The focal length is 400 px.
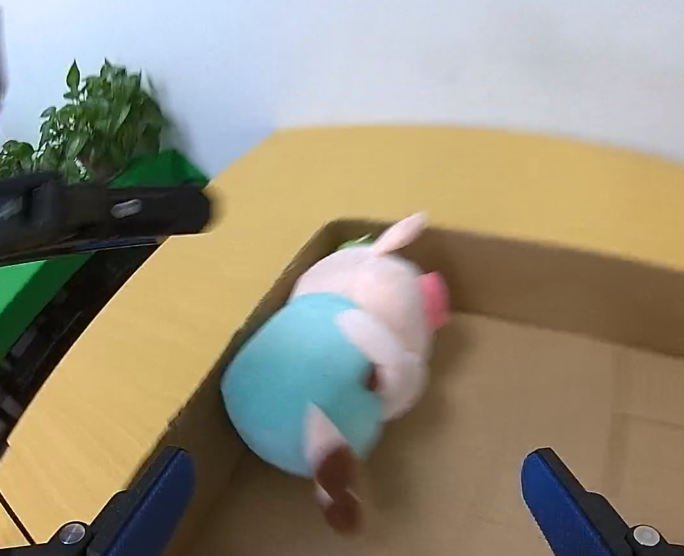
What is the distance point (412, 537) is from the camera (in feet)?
0.626

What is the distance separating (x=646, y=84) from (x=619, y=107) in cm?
6.9

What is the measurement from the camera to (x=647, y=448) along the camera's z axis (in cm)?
18.9

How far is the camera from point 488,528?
0.184 meters

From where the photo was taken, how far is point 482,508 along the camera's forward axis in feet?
0.637

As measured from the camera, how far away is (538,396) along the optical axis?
0.243m

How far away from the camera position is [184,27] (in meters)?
0.664

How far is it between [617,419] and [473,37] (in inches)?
22.39

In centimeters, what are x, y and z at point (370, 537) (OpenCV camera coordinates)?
(1.6, 15.3, 19.7)

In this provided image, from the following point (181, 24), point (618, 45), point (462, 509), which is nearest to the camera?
point (462, 509)

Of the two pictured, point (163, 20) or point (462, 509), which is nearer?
point (462, 509)

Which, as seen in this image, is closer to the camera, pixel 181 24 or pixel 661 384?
pixel 661 384

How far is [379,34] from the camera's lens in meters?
0.568

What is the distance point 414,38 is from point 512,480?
0.627m

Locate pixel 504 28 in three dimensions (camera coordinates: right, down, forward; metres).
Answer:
(0.244, -0.400, 0.488)

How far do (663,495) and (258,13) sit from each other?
854mm

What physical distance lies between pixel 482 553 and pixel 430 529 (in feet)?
0.116

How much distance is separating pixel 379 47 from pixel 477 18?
17.0 centimetres

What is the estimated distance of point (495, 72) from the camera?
1.764 feet

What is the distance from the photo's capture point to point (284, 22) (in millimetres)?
604

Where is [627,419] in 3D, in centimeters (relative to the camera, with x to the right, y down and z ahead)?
(20.1, 9.3, 21.0)

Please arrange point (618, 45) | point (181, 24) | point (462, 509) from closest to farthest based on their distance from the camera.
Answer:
point (462, 509) < point (618, 45) < point (181, 24)
